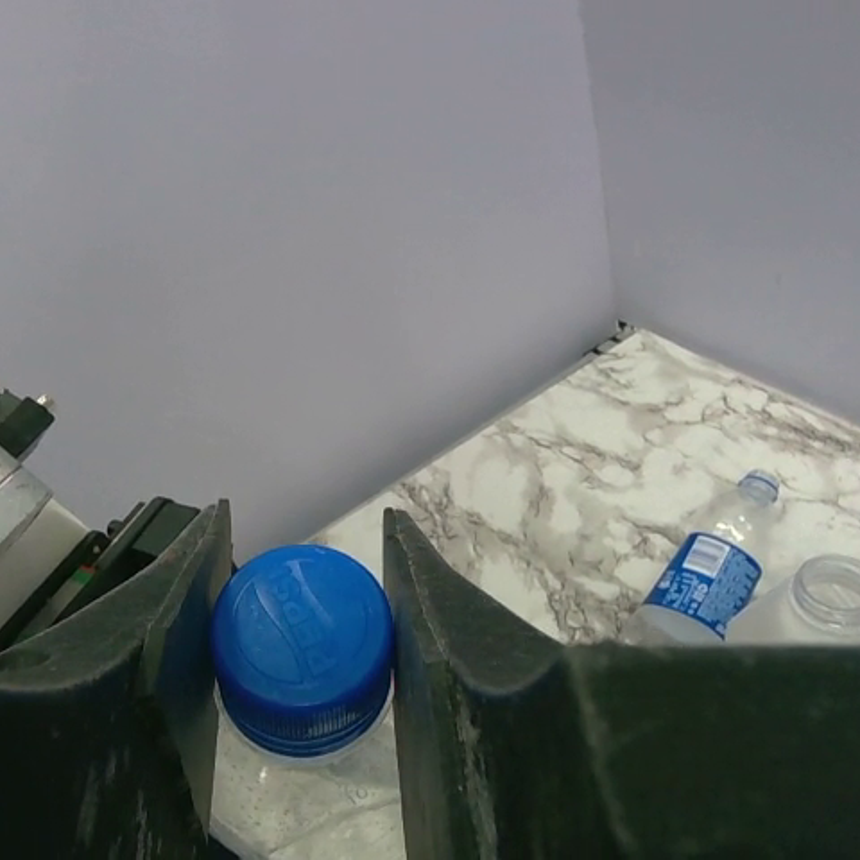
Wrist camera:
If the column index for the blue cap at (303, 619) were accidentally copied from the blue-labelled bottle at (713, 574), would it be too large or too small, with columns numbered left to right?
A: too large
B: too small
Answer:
A: too large
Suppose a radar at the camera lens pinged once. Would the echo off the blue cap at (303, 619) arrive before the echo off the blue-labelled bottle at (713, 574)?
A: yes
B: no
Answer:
A: yes
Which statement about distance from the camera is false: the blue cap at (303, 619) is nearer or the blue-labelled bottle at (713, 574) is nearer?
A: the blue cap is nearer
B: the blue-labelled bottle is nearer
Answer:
B: the blue-labelled bottle is nearer
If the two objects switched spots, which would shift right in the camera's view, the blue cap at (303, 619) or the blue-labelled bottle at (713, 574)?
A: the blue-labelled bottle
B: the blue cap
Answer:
B: the blue cap
